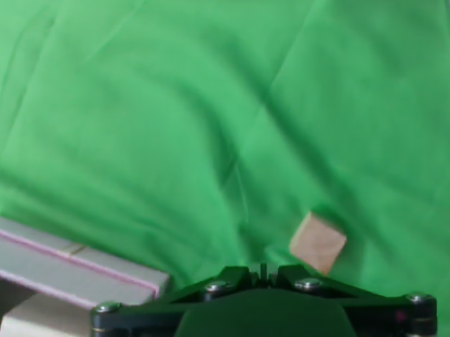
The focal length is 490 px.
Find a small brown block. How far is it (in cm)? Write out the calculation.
Location: (318, 241)
Edges: (297, 230), (337, 255)
Apparent span = √((337 − 297)² + (255 − 230)²) = 47 px
Actual span ≈ 3.3 cm
Distance = focal length × actual span ÷ apparent span = 490 × 3.3 ÷ 47 = 34.4 cm
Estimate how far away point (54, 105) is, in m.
0.39
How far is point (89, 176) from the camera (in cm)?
38.7
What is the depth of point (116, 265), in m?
0.37
